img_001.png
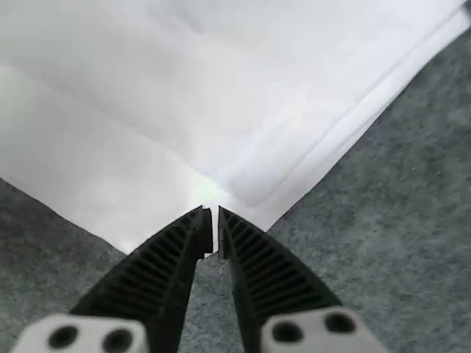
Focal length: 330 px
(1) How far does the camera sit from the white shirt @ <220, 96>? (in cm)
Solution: about 16 cm
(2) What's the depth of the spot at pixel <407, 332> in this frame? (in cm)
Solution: about 20 cm
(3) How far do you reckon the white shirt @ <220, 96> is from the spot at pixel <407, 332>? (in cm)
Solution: about 18 cm
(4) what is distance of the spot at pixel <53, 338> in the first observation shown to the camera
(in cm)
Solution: about 7 cm
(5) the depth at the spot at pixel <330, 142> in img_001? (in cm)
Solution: about 16 cm
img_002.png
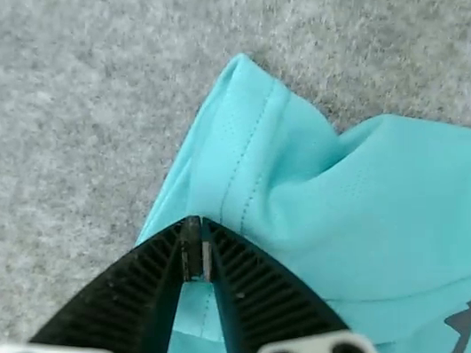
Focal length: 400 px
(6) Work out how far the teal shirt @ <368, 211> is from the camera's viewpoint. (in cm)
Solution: about 13 cm
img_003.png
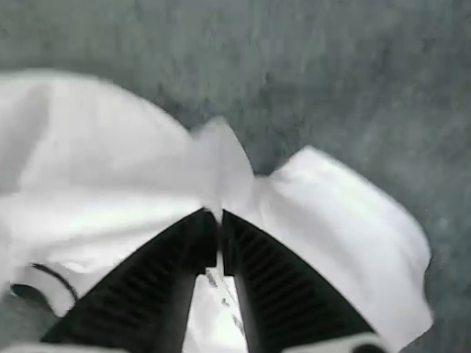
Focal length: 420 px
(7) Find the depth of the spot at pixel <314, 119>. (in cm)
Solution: about 23 cm
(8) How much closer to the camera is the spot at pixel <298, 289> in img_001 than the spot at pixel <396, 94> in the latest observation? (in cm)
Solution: 13 cm
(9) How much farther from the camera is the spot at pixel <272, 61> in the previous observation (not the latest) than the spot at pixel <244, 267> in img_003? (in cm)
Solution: 3 cm
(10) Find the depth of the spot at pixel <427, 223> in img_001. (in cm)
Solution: about 17 cm
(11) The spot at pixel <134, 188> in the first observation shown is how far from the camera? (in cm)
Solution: about 17 cm
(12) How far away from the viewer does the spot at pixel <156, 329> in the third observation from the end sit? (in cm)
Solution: about 8 cm
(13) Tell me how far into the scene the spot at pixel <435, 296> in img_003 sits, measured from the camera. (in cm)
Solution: about 24 cm
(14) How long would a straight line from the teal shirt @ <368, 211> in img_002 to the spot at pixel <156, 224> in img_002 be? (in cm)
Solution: about 7 cm
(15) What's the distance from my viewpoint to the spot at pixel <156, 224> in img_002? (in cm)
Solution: about 13 cm
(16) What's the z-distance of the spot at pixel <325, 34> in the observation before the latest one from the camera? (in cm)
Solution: about 14 cm
